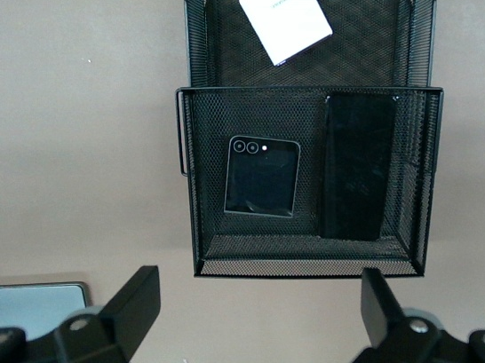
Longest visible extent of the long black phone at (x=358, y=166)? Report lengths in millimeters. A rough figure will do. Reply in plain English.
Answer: Based on the photo, the length of the long black phone at (x=358, y=166) is estimated at 157 mm.
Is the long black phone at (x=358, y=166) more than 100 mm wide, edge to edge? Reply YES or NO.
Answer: NO
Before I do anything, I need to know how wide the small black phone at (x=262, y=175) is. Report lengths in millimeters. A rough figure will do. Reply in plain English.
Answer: Width-wise, the small black phone at (x=262, y=175) comes in at 70 mm.
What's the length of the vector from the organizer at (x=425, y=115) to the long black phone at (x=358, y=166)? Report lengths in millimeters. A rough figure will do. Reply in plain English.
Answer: The estimated distance from the long black phone at (x=358, y=166) to the organizer is 86 mm.
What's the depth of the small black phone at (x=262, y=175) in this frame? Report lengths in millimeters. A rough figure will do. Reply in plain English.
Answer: The camera is separated from the small black phone at (x=262, y=175) by 356 mm.
